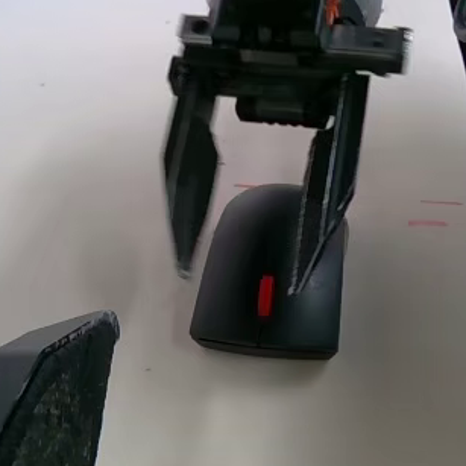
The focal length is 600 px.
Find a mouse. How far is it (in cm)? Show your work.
Position in the image: (248, 313)
Endpoints: (205, 262), (342, 278)
Span in the image = sqrt((342 - 205)^2 + (278 - 262)^2) = 138 px
True span: about 6.0 cm
Depth = focal length * true span / span in the image = 600 * 6.0 / 138 = 26.1 cm
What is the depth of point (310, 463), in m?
0.198
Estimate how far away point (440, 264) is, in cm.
27.8
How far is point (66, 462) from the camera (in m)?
0.079
